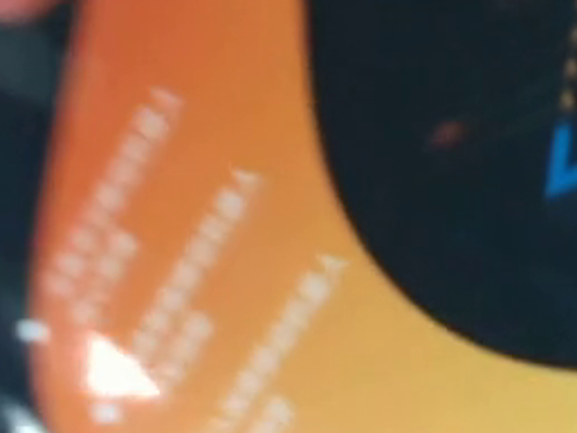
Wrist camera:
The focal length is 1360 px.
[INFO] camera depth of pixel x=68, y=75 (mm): 187
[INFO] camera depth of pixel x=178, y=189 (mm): 178
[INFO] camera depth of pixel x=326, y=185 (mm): 164
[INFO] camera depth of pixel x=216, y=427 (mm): 178
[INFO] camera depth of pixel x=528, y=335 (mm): 150
